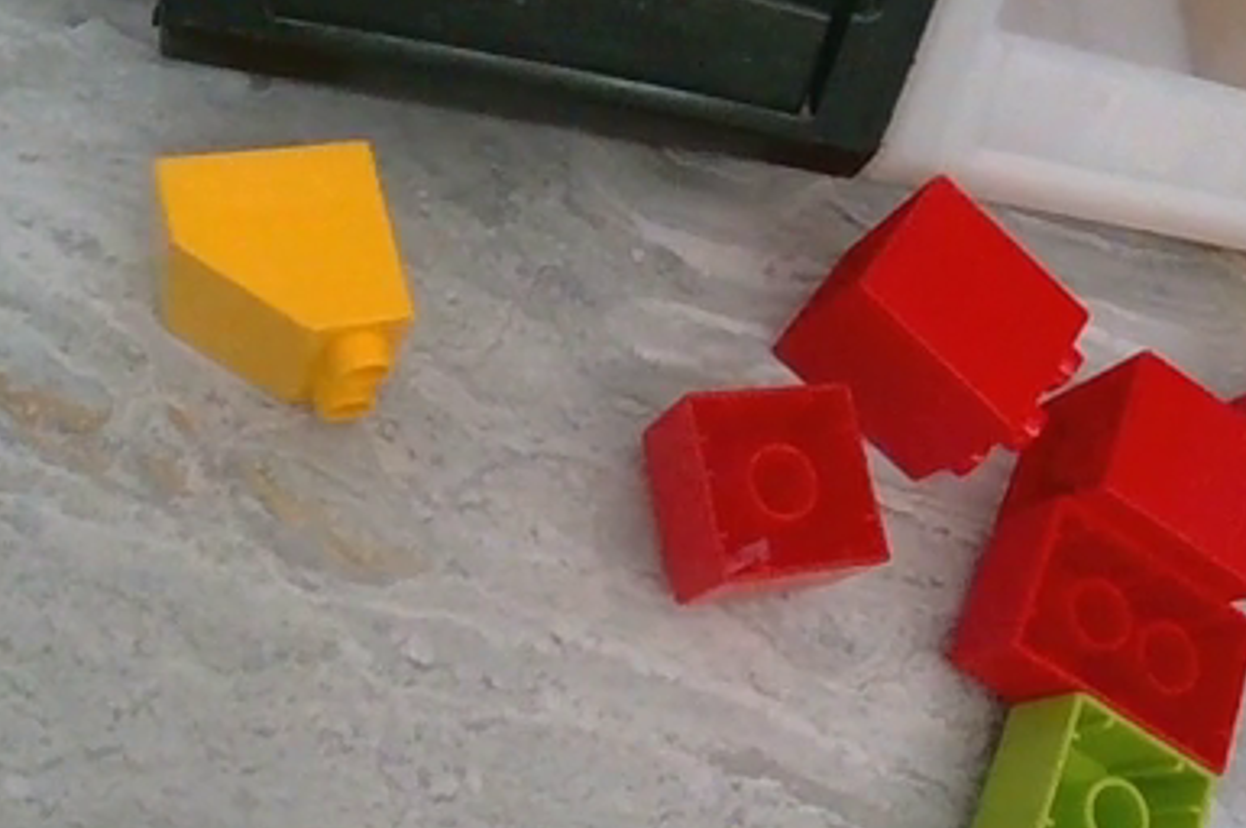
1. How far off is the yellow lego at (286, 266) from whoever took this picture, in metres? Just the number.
0.179
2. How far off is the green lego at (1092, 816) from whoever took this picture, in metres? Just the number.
0.213
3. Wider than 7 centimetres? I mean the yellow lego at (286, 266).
no
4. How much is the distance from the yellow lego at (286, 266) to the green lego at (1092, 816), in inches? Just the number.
6.2
